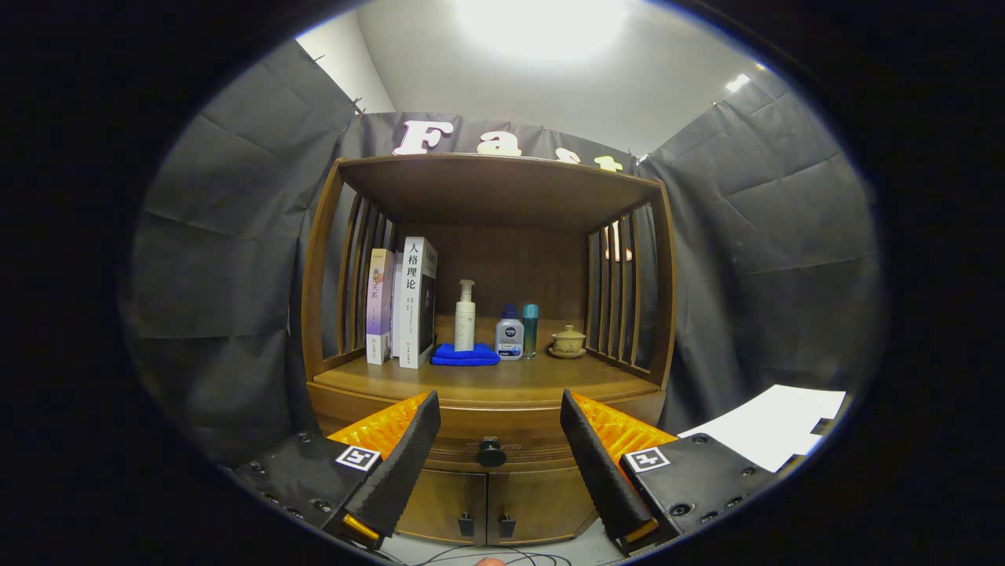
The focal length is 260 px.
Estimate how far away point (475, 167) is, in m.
0.347
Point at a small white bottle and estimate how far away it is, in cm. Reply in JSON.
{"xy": [465, 307], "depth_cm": 55.4}
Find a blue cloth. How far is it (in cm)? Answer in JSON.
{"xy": [480, 356], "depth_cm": 48.9}
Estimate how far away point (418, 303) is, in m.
0.433
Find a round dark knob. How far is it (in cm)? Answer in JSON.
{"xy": [490, 457], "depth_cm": 24.8}
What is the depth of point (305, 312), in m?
0.275
